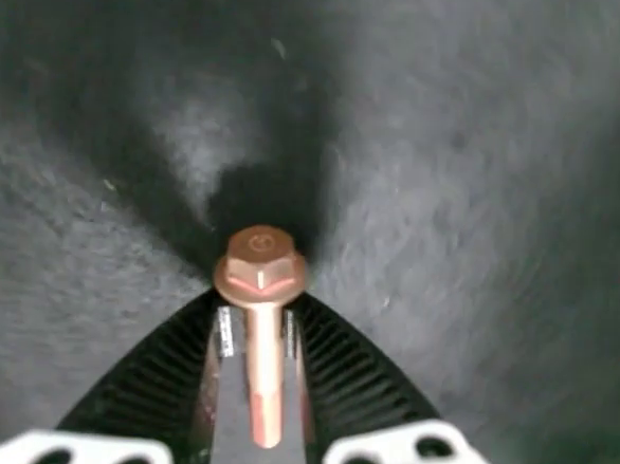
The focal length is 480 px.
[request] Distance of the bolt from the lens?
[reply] 4.7 inches
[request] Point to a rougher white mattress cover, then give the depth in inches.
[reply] Not in this picture
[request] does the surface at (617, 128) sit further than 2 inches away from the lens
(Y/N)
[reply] Y
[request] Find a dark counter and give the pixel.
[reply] (474, 196)
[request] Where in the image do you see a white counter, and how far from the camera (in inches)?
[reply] Not in this picture
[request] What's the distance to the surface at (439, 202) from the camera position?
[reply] 4.3 inches
